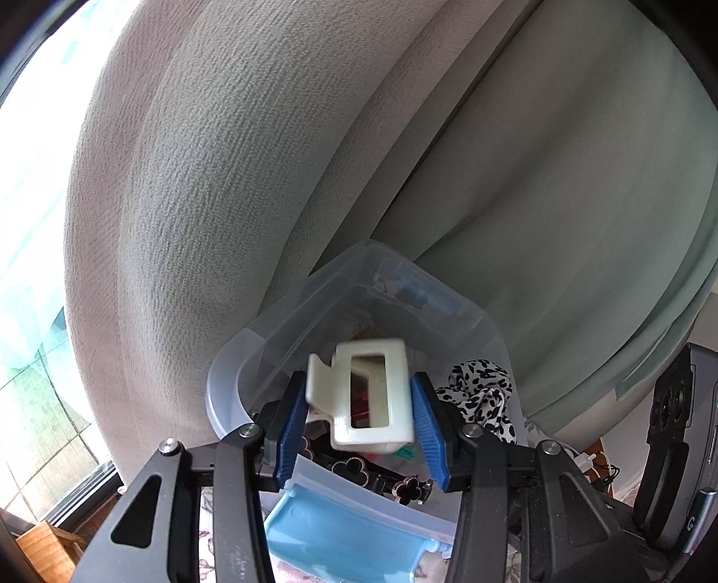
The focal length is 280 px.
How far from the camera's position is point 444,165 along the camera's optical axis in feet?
0.95

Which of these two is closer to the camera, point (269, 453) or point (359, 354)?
point (269, 453)

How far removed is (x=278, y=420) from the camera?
0.08 meters

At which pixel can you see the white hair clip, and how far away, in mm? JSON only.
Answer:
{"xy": [370, 397], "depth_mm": 112}

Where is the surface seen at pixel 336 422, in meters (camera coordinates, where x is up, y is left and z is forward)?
(-0.047, 0.009, 0.105)

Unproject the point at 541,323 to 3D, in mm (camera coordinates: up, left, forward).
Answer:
(-22, -266, 332)

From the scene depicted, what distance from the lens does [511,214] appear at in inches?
11.13

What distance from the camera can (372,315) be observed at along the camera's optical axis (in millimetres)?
320

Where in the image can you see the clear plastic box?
(287, 314)

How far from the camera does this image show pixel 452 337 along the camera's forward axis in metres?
0.30

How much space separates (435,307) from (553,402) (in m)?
0.31

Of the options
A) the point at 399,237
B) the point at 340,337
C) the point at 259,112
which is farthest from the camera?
the point at 399,237

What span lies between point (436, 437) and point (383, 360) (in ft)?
0.16

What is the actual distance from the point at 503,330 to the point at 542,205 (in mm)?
185

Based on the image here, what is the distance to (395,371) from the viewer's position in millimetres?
113

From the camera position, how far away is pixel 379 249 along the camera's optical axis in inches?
11.25

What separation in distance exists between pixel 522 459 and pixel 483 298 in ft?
1.03

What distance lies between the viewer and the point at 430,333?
312mm

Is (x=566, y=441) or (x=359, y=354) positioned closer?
(x=359, y=354)
